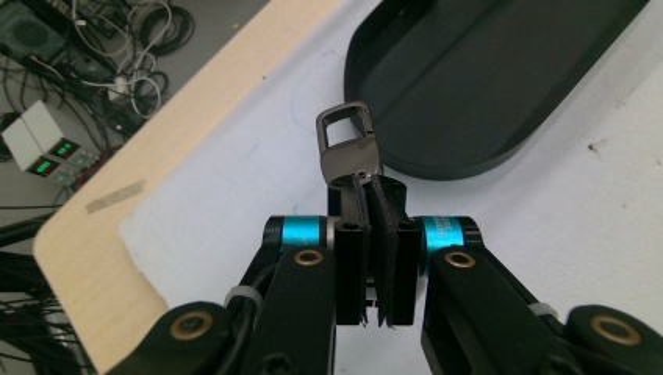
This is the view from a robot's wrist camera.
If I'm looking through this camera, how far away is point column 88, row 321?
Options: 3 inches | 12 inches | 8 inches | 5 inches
12 inches
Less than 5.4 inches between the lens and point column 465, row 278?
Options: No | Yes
Yes
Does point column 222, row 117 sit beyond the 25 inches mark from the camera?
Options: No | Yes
No
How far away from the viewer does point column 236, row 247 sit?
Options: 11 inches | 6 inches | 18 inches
11 inches
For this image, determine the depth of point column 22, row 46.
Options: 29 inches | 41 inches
41 inches
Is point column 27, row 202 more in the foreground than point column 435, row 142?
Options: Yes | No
No
